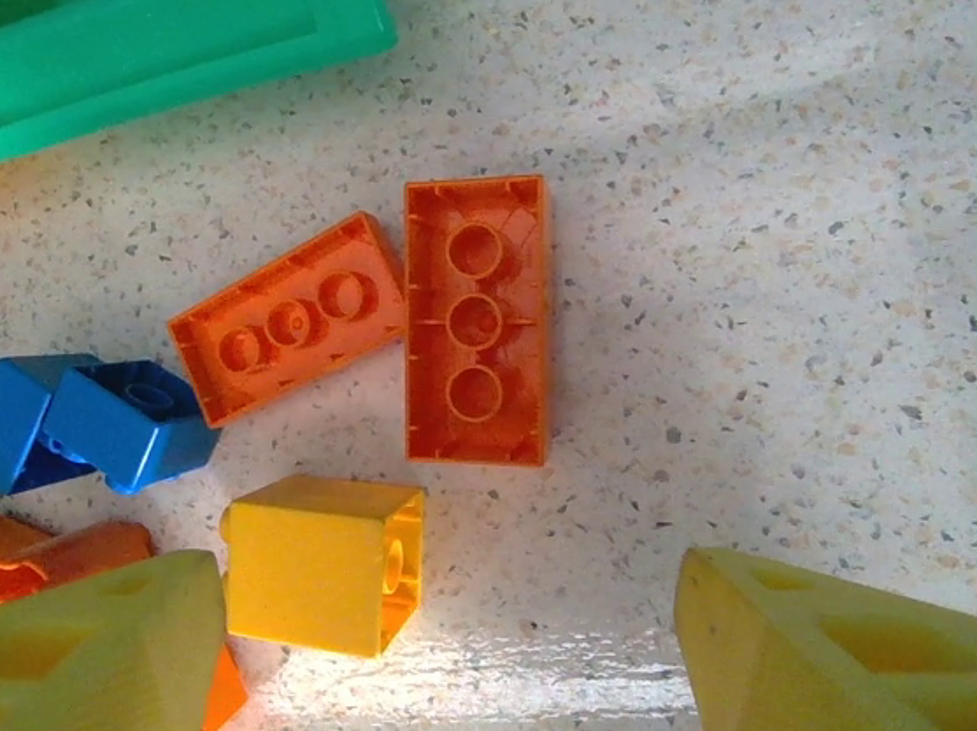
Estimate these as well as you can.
lateral correction for the small yellow plastic brick	left
tool tip to the small yellow plastic brick along axis	0.046 m
